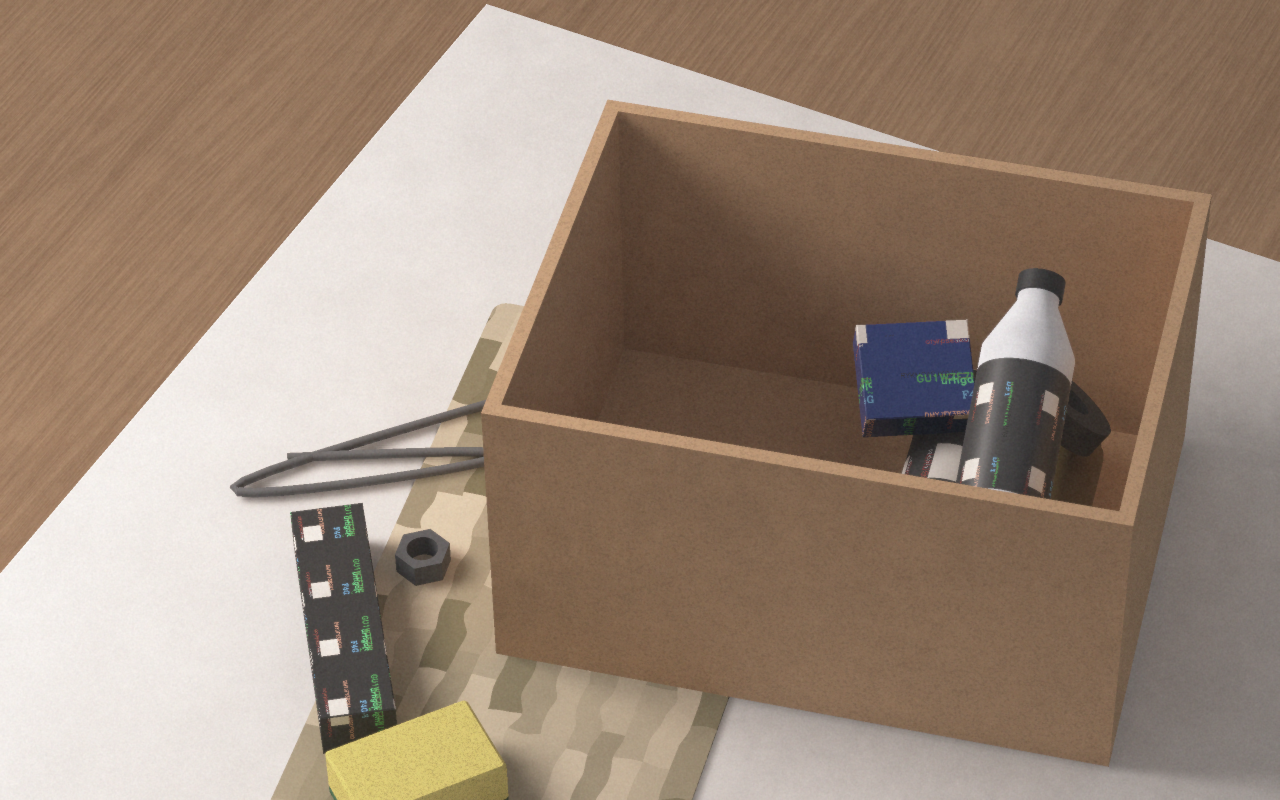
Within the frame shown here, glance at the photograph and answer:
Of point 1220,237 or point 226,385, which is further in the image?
point 1220,237

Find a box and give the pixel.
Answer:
(342, 624)

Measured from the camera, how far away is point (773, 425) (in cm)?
276.9

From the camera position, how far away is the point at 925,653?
2525 millimetres

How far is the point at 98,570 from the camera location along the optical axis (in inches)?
105.96

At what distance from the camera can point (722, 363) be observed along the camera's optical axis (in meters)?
2.81

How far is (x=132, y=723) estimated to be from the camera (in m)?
2.60

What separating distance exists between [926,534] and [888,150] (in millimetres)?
308

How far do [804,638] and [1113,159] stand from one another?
169.3cm

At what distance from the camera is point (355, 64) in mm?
4272

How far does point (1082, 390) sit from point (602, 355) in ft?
1.11

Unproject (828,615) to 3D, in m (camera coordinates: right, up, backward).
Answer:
(0.117, -0.134, -2.523)

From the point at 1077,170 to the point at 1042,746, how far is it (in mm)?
1652

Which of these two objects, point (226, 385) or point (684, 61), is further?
point (684, 61)

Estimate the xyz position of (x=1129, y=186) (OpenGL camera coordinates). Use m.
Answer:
(0.314, 0.137, -2.612)

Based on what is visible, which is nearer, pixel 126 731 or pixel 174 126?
pixel 126 731

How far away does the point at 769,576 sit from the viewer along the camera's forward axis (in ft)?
8.24

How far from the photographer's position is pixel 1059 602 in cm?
246.2
